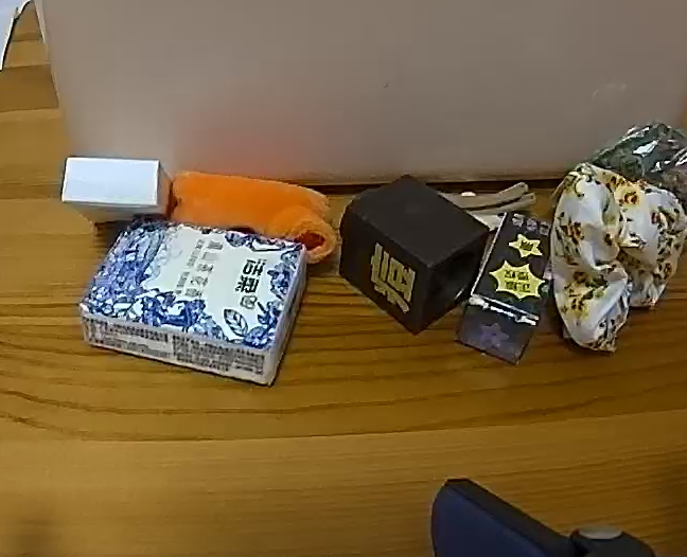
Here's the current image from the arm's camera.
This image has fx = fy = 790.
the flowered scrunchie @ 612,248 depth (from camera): 25.1 cm
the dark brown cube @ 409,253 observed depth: 25.7 cm
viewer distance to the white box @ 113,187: 24.4 cm
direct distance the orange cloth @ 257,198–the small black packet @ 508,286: 9.1 cm
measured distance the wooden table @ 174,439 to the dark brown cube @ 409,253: 9.5 cm
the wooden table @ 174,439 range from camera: 23.3 cm
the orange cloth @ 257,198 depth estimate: 27.3 cm
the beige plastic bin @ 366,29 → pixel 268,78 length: 3.9 cm
